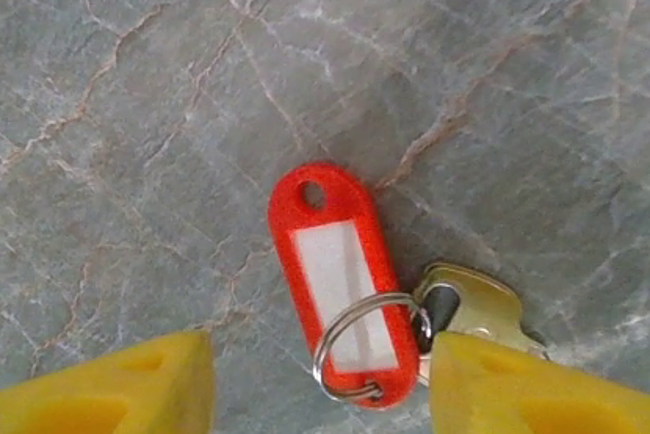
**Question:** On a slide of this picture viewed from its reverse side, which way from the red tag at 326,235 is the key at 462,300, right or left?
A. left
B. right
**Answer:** A.

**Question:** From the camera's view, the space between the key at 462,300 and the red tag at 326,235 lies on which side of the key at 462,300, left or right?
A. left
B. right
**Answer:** A.

